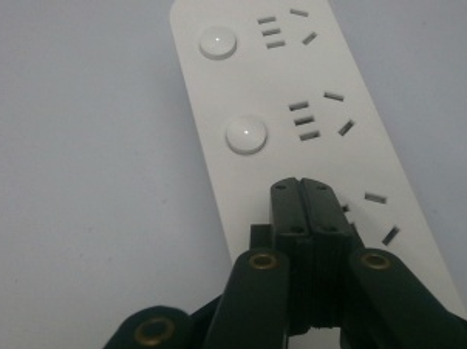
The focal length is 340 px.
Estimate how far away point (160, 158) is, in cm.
15.1
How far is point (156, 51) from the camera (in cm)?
16.9
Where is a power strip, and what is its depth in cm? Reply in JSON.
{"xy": [289, 124], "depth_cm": 12.3}
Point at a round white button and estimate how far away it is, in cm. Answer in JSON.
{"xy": [218, 37], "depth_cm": 13.2}
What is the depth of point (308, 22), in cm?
13.8
